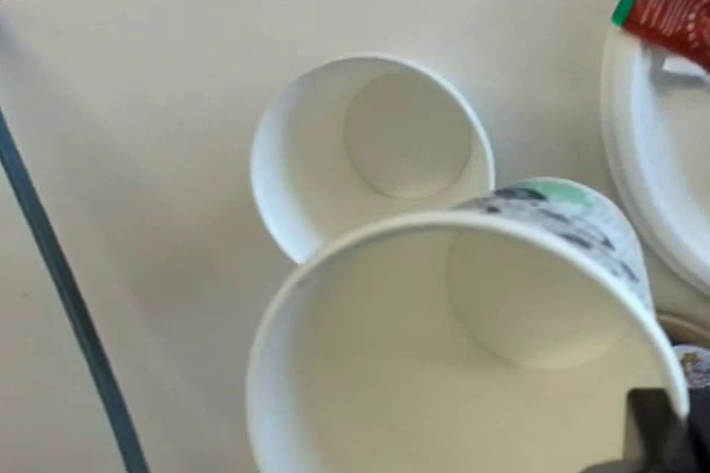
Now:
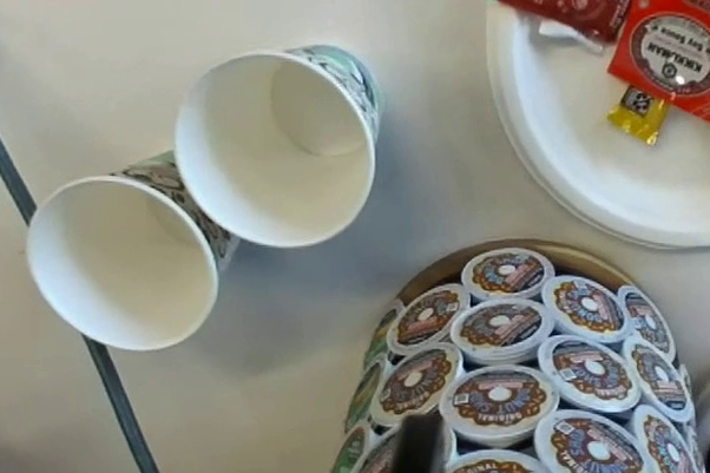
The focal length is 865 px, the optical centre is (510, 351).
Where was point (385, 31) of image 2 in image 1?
[482, 59]
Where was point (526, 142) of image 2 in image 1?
[638, 191]
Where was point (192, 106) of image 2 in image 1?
[274, 119]
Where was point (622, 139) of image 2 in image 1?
out of view
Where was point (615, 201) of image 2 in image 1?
out of view
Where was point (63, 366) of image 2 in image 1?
[62, 435]
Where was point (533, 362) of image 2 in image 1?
hidden
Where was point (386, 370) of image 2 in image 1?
hidden
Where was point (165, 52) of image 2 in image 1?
[224, 71]
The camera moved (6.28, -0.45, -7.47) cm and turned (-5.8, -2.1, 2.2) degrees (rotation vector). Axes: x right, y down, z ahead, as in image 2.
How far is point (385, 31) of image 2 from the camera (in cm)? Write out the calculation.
In image 1: (482, 59)
Lens distortion: small
Without the rotation = (482, 59) rotated by (5.8, 2.1, -2.2) degrees = (500, -41)
Shift in x = 500 - 385 = 115 px
Pixels from centre = 500 - 510 = -10 px
Depth = (focal length × move right - pixels from centre × move ahead) / shift = (865 × 6.28 - (-10) × (-7.47)) / 115 = (5432.2 - 74.7) / 115 = 5357.5 / 115 = 46.6 cm
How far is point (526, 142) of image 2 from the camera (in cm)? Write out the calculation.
In image 1: (638, 191)
Lens distortion: small
Without the rotation = (638, 191) rotated by (5.8, 2.1, -2.2) degrees = (666, 91)
Shift in x = 666 - 526 = 140 px
Pixels from centre = 666 - 510 = 156 px
Depth = (focal length × move right - pixels from centre × move ahead) / shift = (865 × 6.28 - 156 × (-7.47)) / 140 = (5432.2 - (-1165.32)) / 140 = 6597.52 / 140 = 47.1 cm
